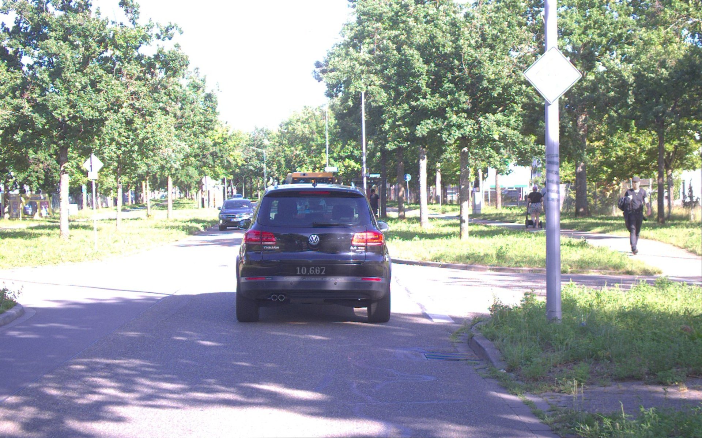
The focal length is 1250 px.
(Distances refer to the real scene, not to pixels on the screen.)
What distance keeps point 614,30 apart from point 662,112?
1411 cm

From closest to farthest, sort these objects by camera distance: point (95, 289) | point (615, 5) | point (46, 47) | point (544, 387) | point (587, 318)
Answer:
1. point (544, 387)
2. point (587, 318)
3. point (95, 289)
4. point (46, 47)
5. point (615, 5)

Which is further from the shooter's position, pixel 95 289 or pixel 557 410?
pixel 95 289

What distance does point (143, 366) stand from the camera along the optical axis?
1120 centimetres

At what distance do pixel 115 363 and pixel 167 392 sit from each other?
1.71 meters

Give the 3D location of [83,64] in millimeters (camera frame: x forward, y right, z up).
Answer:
(39816, -8425, 4743)

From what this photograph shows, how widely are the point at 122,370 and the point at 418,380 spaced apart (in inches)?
102

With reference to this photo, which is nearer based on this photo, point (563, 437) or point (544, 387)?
point (563, 437)

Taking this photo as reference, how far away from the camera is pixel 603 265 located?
2581 centimetres

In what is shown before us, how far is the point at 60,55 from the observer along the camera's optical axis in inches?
1550

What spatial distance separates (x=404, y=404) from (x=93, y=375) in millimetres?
2875

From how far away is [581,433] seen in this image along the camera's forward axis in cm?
799

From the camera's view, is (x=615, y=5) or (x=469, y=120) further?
(x=615, y=5)

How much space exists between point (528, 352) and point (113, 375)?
363 cm

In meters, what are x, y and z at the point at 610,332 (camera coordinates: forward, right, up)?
(11.93, 2.50, -1.12)

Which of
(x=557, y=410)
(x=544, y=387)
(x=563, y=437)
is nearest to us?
(x=563, y=437)

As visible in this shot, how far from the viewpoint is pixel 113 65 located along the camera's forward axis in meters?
42.0

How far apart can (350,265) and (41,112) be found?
2800cm

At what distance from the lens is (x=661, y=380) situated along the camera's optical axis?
9860mm

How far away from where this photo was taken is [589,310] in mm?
14326

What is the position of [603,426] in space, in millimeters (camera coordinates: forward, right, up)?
(7967, 1623, -1339)

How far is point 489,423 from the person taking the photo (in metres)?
8.54

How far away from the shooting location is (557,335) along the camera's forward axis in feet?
39.3
